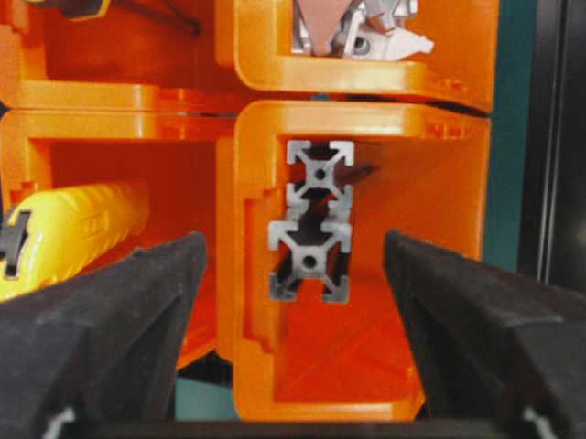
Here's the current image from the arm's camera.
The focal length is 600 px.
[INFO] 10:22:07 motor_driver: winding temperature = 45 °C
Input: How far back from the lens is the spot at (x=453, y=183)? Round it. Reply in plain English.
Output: Maybe 30 cm.
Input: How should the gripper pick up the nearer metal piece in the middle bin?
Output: Grip it firmly by opposite sides, clear of the bin walls.
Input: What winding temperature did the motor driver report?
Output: 45 °C
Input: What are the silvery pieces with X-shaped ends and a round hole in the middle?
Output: They look like short lengths of slotted aluminum extrusion seen end-on.
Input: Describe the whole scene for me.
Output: Several bright orange plastic bins are set close together, each holding different items. One holds metal pieces with slotted ends, another has a yellow object with black details, and one at the top has assorted metal parts. Dark, blurry gripper fingers reach in from the lower part of the view.
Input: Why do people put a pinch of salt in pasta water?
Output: It seasons the pasta as it cooks.
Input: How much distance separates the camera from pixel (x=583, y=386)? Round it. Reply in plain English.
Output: About 8 cm.
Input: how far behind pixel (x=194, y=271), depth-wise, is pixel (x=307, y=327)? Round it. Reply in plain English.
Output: The gap is 11 cm.
